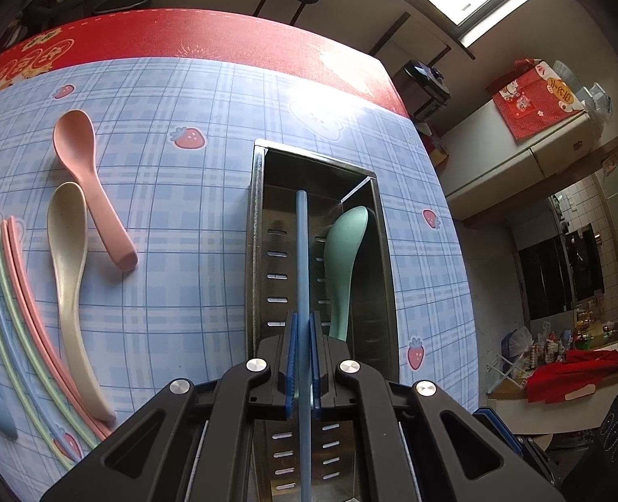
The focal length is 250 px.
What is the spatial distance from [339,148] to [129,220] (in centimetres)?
20.1

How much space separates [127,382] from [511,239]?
3.612 m

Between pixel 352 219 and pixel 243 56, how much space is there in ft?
0.831

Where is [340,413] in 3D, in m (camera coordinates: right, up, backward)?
(0.010, -0.051, -0.066)

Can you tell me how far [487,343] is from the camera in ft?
5.128

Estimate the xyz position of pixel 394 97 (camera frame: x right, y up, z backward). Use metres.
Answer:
(0.151, 0.268, -0.357)

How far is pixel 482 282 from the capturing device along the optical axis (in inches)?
67.66

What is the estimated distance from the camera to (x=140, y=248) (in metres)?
0.131

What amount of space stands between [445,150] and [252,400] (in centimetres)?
176.5

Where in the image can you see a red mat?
(223, 34)

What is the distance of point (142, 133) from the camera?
151mm

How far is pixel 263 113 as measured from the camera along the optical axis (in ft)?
0.690

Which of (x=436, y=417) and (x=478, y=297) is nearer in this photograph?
(x=436, y=417)

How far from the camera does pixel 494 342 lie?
63.75 inches

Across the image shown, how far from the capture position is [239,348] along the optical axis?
0.464 feet

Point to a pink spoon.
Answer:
[90,179]

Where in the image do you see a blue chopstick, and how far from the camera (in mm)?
[303,252], 140 mm

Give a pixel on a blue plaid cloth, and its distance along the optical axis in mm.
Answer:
[183,228], 148 mm

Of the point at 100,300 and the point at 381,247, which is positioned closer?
the point at 100,300

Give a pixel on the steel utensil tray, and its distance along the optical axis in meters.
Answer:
[256,228], 0.128 meters

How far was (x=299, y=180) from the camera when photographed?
18.0 cm

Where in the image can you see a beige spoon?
(70,276)

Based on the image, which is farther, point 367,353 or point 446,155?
point 446,155
